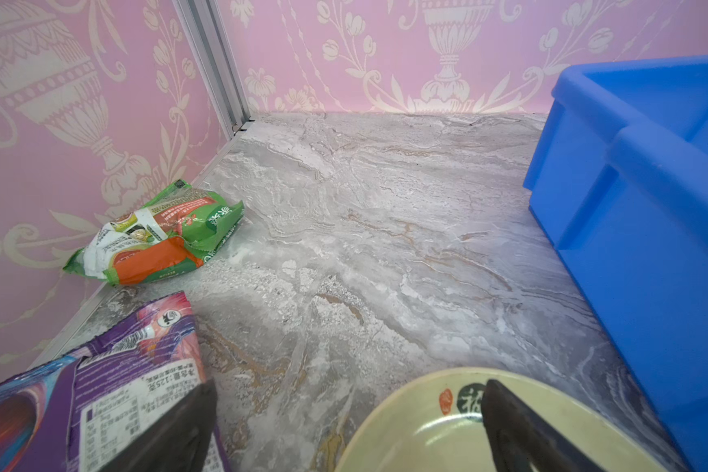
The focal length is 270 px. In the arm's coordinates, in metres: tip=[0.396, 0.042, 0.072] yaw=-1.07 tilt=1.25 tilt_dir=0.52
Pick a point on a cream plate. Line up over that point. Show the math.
Cream plate: pixel (417, 444)
Going straight down, the gripper lands at: (351, 430)
Gap right in the picture ≈ 0.031 m
Gap up in the picture ≈ -0.004 m
Picture right, in the arm's axes = (cos(yaw), sin(yaw)) = (cos(-1.07), sin(-1.07)) = (0.480, -0.877)
Picture up, in the arm's axes = (-sin(yaw), cos(yaw)) = (0.877, 0.480)
Move = gap right × picture right + gap up × picture up = 0.031 × (0.480, -0.877) + (-0.004) × (0.877, 0.480) = (0.011, -0.029) m
Target = tip + move = (0.396, 0.042) + (0.011, -0.029) = (0.407, 0.013) m
Length of the move = √(0.011² + (-0.029)²) = 0.031 m
Lined up to begin with (within 0.02 m)? 0.031 ≥ 0.02, so no
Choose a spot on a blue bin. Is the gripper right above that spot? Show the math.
Blue bin: pixel (634, 178)
Going straight down, the gripper lands at: (351, 430)
Gap right in the picture ≈ 0.125 m
Gap up in the picture ≈ 0.066 m
Picture right, in the arm's axes = (cos(yaw), sin(yaw)) = (cos(-1.07), sin(-1.07)) = (0.480, -0.877)
Picture up, in the arm's axes = (-sin(yaw), cos(yaw)) = (0.877, 0.480)
Move = gap right × picture right + gap up × picture up = 0.125 × (0.480, -0.877) + 0.066 × (0.877, 0.480) = (0.118, -0.078) m
Target = tip + move = (0.396, 0.042) + (0.118, -0.078) = (0.514, -0.036) m
Length of the move = √(0.118² + (-0.078)²) = 0.141 m
Lined up (within 0.02 m)? 0.141 ≥ 0.02, so no
